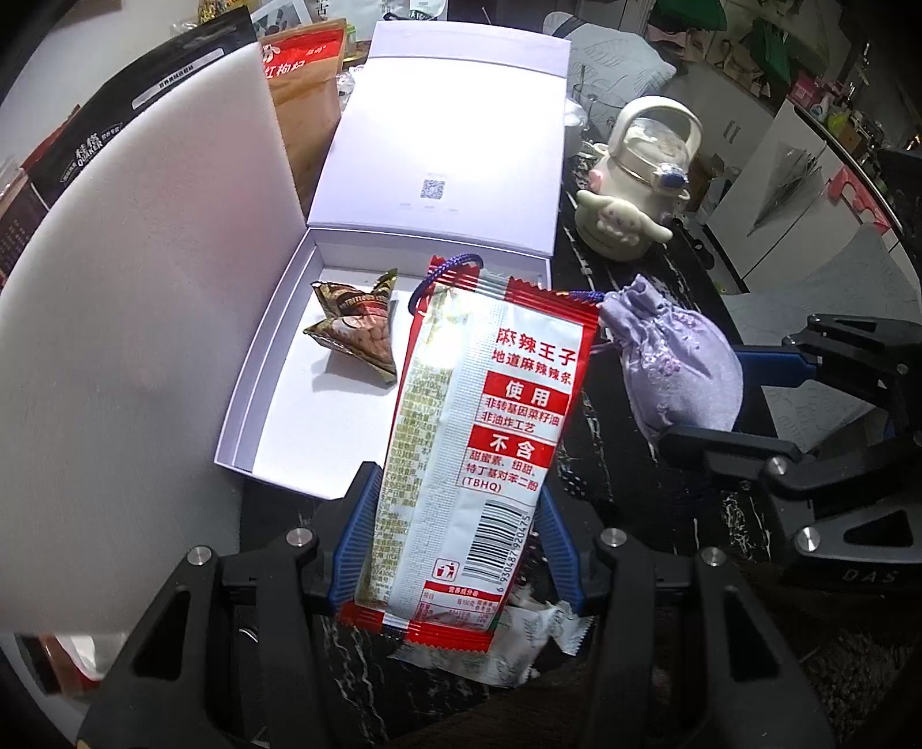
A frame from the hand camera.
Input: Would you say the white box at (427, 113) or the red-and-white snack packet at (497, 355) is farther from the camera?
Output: white box
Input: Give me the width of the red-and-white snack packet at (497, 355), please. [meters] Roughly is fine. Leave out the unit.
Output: 0.05
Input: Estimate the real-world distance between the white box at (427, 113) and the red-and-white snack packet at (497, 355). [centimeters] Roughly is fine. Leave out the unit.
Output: 31
